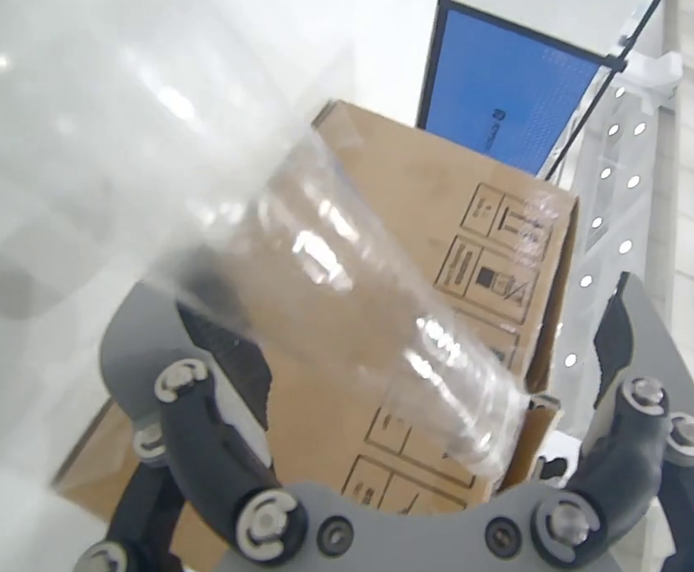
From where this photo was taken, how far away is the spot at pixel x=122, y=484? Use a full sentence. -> In this image, the depth of the spot at pixel x=122, y=484 is roughly 6.9 in.
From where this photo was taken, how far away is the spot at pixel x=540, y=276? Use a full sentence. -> In this image, the depth of the spot at pixel x=540, y=276 is roughly 7.6 in.
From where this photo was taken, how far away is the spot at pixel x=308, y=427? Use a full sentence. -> In this image, the depth of the spot at pixel x=308, y=427 is roughly 7.2 in.
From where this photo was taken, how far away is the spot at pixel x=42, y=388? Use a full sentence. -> In this image, the depth of the spot at pixel x=42, y=388 is roughly 5.9 in.
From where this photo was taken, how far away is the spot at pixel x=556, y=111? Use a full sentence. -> In this image, the depth of the spot at pixel x=556, y=111 is roughly 86.0 in.
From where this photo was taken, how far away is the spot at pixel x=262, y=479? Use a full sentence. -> In this image, the depth of the spot at pixel x=262, y=479 is roughly 3.0 in.
